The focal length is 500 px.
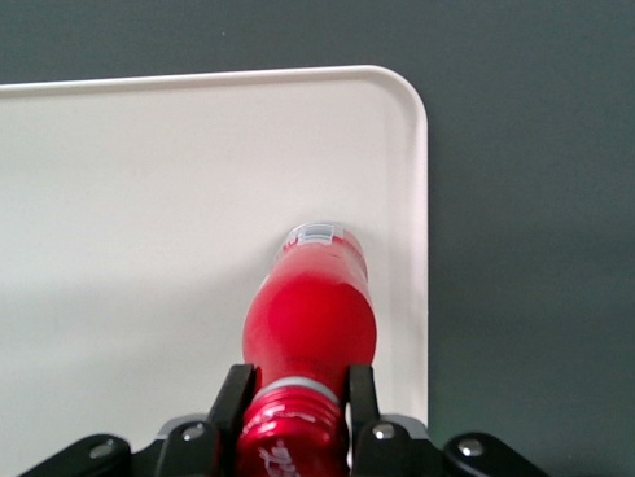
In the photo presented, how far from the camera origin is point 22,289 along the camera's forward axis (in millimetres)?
303

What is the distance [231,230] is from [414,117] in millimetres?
127

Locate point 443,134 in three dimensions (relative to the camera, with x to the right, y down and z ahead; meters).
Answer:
(0.076, -0.062, 0.295)

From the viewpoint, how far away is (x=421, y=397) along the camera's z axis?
1.106 feet

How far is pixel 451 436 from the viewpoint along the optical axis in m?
0.352

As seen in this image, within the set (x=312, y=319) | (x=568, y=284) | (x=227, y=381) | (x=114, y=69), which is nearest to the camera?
(x=227, y=381)

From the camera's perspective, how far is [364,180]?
0.978 ft

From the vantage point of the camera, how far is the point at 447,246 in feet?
1.034

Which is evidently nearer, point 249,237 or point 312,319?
point 312,319

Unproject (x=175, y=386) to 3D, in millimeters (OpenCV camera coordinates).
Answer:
(-91, 95, 326)

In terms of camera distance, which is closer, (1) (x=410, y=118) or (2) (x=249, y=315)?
(2) (x=249, y=315)

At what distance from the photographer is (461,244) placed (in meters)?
0.315

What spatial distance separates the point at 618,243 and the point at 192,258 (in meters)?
0.273

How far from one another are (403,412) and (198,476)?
265 millimetres

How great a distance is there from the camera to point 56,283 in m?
0.304

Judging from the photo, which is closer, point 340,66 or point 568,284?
point 340,66

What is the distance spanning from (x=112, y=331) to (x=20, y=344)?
0.057 meters

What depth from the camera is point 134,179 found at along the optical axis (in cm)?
29.0

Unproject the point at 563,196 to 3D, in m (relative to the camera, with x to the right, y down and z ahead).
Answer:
(0.155, -0.027, 0.310)

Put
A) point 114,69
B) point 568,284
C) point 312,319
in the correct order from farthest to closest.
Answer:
point 568,284 → point 114,69 → point 312,319

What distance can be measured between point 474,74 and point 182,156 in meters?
0.177

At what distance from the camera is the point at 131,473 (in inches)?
4.03
